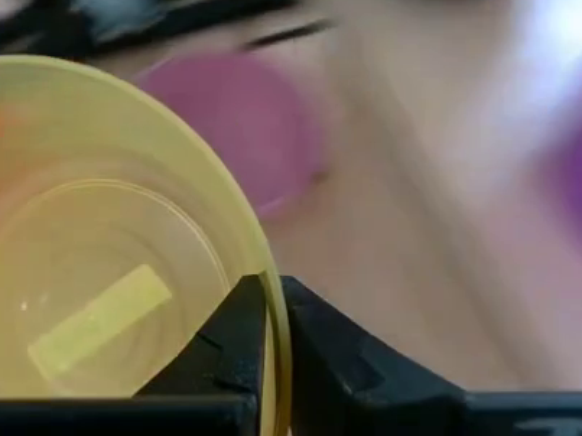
The spot at pixel x=16, y=276 lies at roughly 13 centimetres from the camera.
The depth of the spot at pixel x=374, y=67 is 25 centimetres.
Of the spot at pixel x=155, y=290 and the spot at pixel x=575, y=311, the one sitting further away is the spot at pixel x=575, y=311.
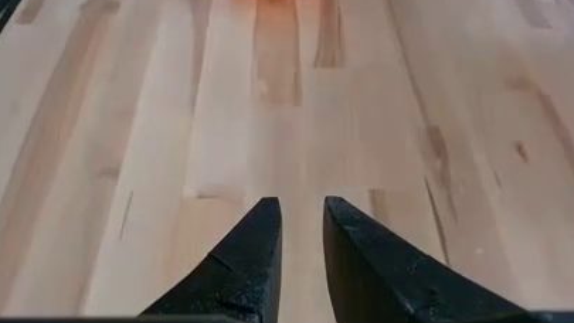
The spot at pixel x=302, y=47 lies at roughly 42 centimetres from the camera.
The depth of the spot at pixel x=272, y=12 is 45 centimetres.
Of the spot at pixel x=235, y=140 and the spot at pixel x=343, y=53, the one sitting further away is the spot at pixel x=343, y=53.
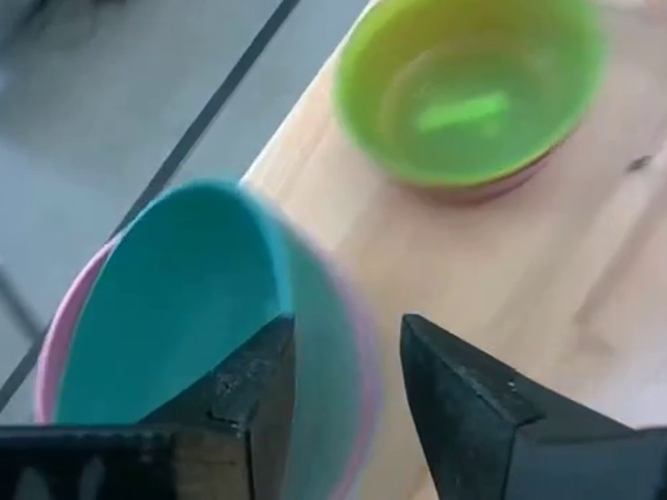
The spot at pixel x=556, y=307 lies at roughly 36 centimetres from the camera.
The depth of the spot at pixel x=495, y=117 is 24 centimetres.
Of the spot at pixel x=632, y=359 and the spot at pixel x=330, y=160, the one sitting further away is the spot at pixel x=632, y=359.
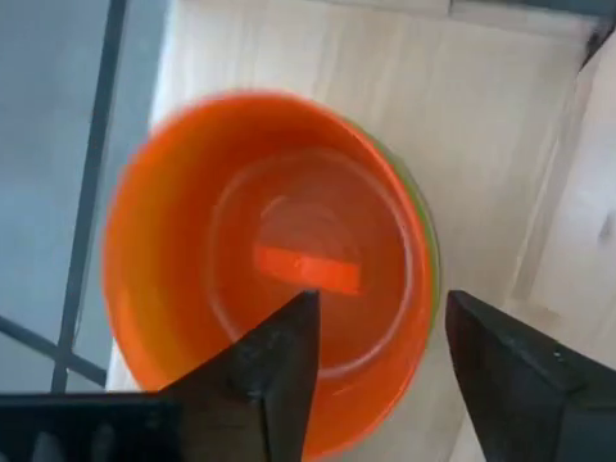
The spot at pixel x=433, y=384 lies at roughly 19 centimetres from the camera.
The depth of the spot at pixel x=19, y=227 is 179 centimetres.
Of the spot at pixel x=26, y=66 and the spot at pixel x=608, y=243, the one sitting further away is the spot at pixel x=26, y=66.
